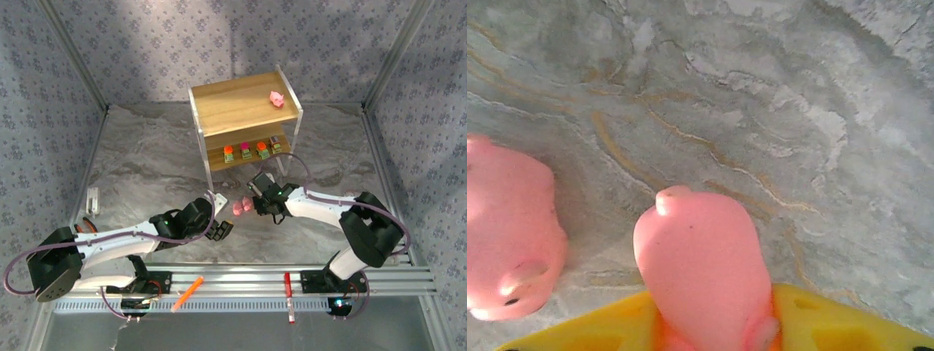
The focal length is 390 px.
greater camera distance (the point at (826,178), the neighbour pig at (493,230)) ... The point at (826,178).
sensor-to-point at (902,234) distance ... 11cm.
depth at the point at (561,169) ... 12cm.
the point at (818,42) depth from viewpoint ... 11cm.
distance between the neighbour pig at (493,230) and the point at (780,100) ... 8cm.
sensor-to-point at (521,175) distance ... 10cm.
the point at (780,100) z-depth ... 11cm.
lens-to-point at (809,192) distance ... 11cm.
